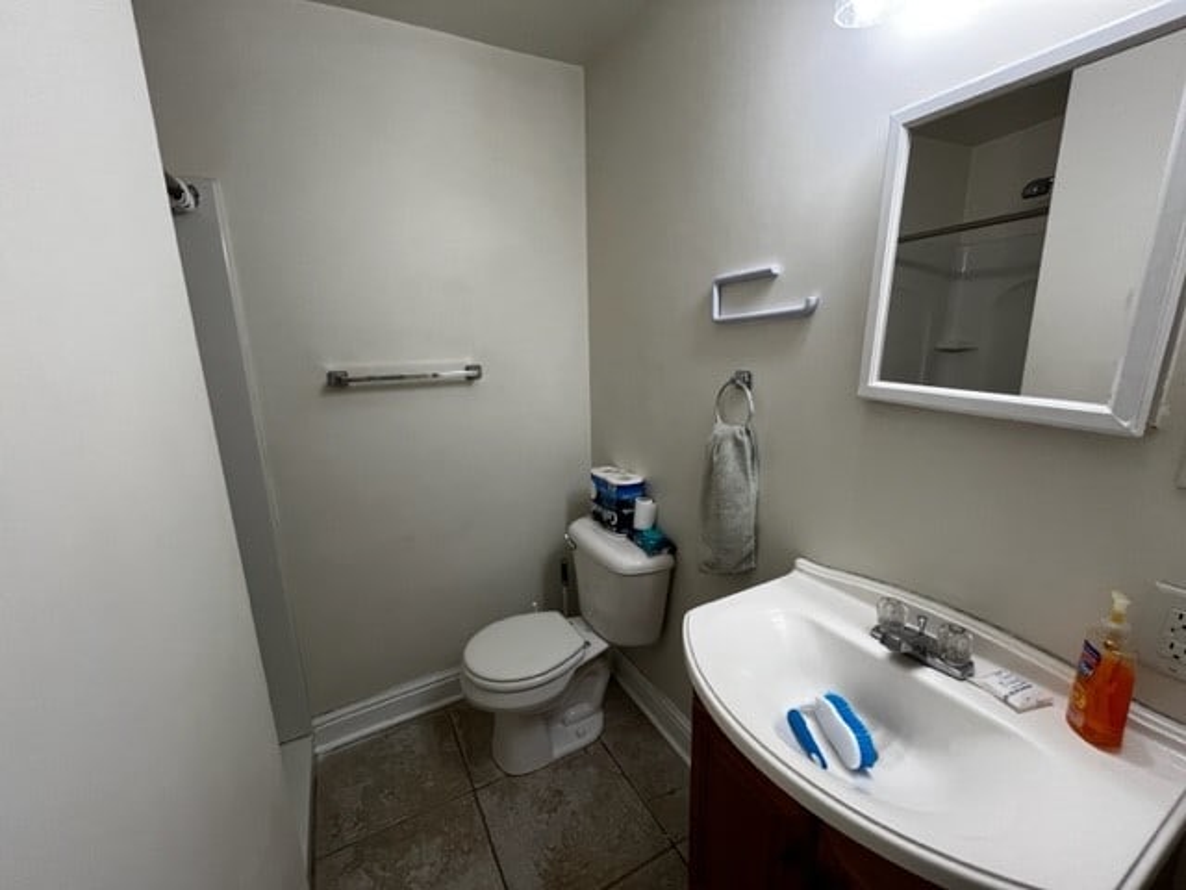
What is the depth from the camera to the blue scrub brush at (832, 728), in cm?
80.6
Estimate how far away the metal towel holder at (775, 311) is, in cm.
117.6
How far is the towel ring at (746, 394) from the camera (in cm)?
126.4
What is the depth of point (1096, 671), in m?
0.665
